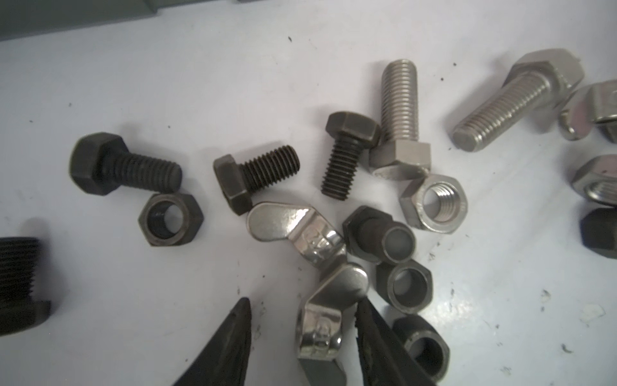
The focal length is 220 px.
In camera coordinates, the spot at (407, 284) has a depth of 0.101 metres.
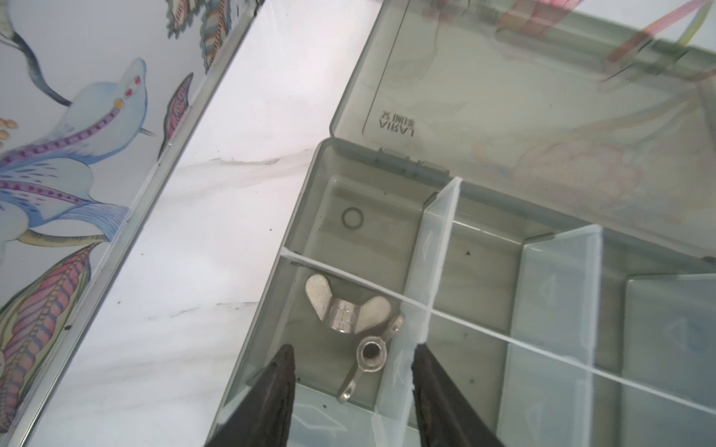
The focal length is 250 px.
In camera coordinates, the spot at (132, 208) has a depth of 0.230 metres.
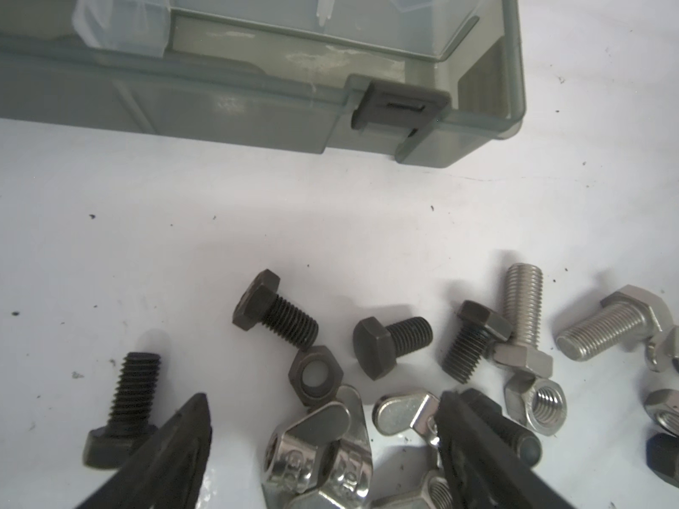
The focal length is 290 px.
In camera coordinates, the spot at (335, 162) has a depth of 0.144 metres.
